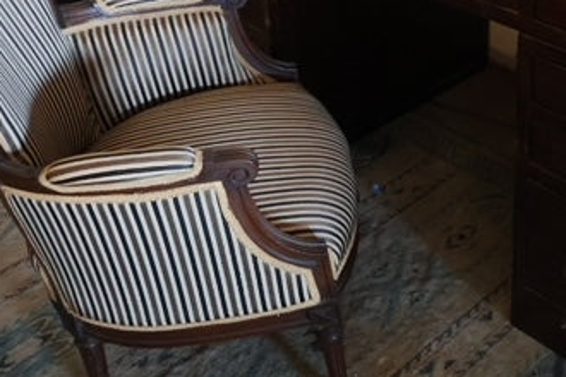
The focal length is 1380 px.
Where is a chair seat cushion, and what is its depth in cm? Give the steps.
Location: (280, 148)
Edge pixels: (163, 103), (355, 199)
Size in the image = √((355 − 163)² + (199 − 103)²) = 215 px
Real size ≈ 39.2 cm
Depth = focal length × real size / size in the image = 1380 × 39.2 / 215 = 251.6 cm
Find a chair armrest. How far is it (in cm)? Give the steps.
Location: (163, 240)
Edge pixels: (6, 203), (331, 275)
Size in the image = √((331 − 6)² + (275 − 203)²) = 333 px
Real size ≈ 55.1 cm
Depth = focal length × real size / size in the image = 1380 × 55.1 / 333 = 228.3 cm
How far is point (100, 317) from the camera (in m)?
2.370
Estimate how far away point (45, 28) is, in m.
2.512
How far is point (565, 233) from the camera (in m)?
2.485
